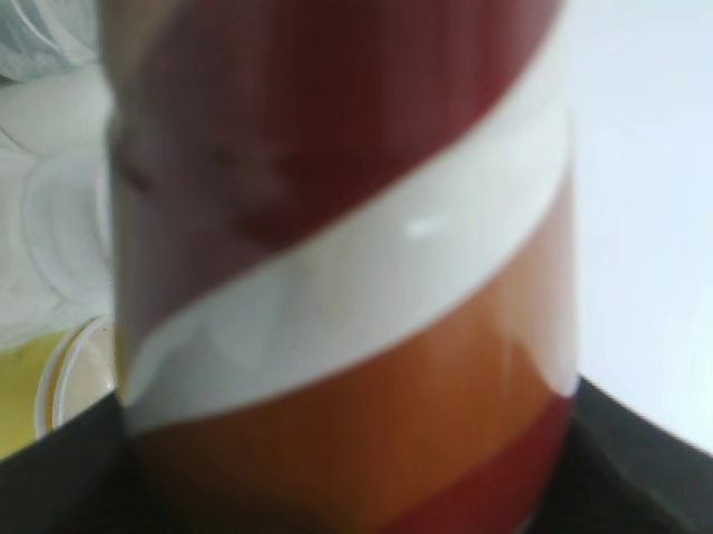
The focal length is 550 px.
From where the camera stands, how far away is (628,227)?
433mm

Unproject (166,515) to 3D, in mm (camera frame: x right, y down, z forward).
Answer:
(-27, 38, 78)

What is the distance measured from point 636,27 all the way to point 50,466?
1.554 ft

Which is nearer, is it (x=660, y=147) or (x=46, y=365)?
(x=46, y=365)

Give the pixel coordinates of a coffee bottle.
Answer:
[347,278]

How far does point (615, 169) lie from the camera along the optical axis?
42.7 cm

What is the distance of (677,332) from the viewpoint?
0.44 metres

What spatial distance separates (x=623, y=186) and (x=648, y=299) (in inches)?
3.68

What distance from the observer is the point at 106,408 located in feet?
0.27

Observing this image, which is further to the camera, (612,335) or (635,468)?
(612,335)

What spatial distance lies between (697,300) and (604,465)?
444 mm

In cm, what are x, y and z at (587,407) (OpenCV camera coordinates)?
(3.4, 2.4, 8.2)

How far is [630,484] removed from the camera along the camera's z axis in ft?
0.21

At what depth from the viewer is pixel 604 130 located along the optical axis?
423 millimetres

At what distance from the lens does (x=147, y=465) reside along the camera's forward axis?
0.234 ft

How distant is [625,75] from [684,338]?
0.698ft

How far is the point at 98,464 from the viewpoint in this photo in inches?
2.70

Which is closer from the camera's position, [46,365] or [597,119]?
[46,365]
